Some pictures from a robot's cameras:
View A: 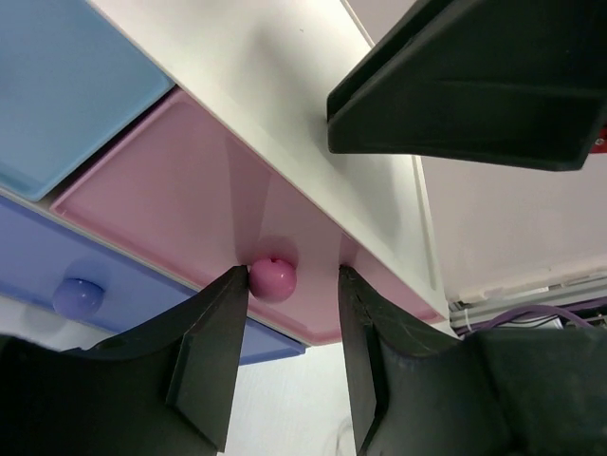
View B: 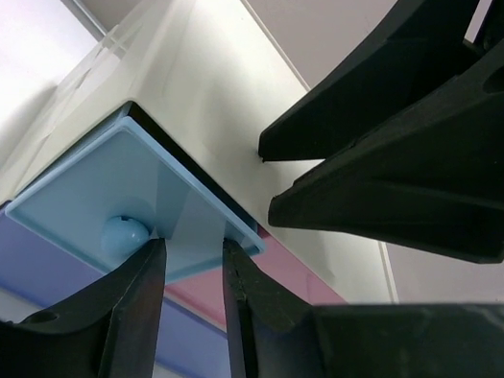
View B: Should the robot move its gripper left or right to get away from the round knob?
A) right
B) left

A

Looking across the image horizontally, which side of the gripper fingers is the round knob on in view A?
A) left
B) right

A

